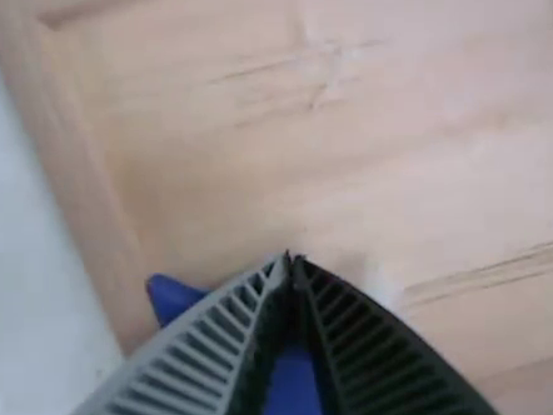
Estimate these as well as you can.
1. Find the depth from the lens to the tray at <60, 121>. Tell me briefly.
Around 11.7 cm.
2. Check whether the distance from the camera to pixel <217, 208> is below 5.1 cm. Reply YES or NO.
NO
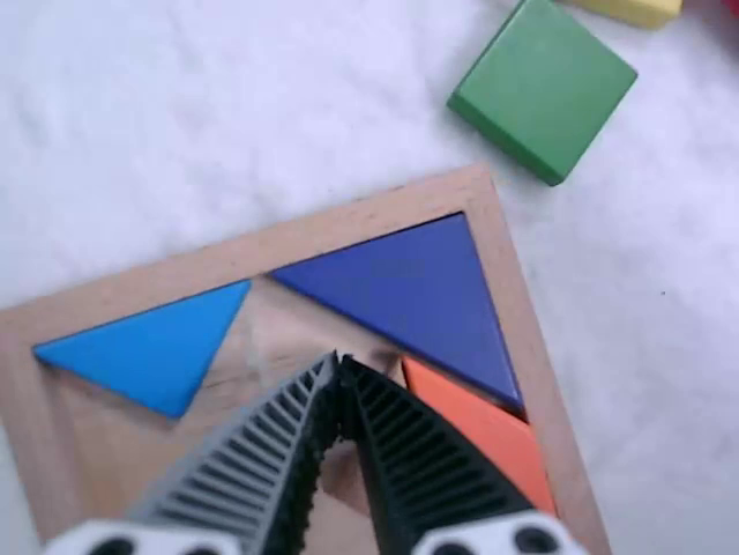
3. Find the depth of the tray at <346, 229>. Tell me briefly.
Around 12.3 cm.
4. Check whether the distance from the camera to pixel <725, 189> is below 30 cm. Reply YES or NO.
YES
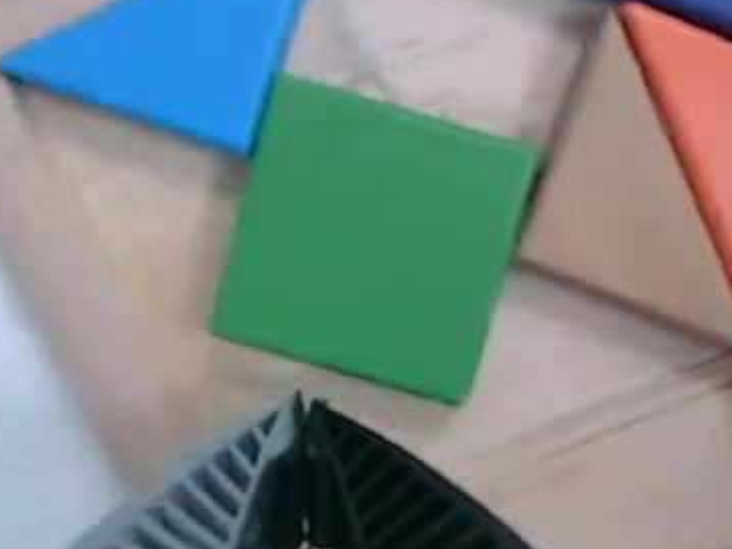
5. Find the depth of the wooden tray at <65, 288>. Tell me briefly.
Around 12.2 cm.
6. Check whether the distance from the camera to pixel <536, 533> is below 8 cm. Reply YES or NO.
NO
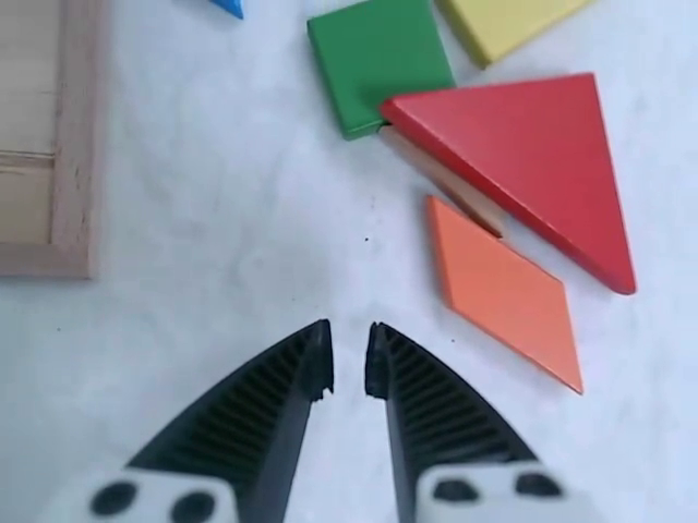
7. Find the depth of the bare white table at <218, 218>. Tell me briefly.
Around 14.7 cm.
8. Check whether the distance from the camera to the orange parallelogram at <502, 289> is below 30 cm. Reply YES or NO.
YES
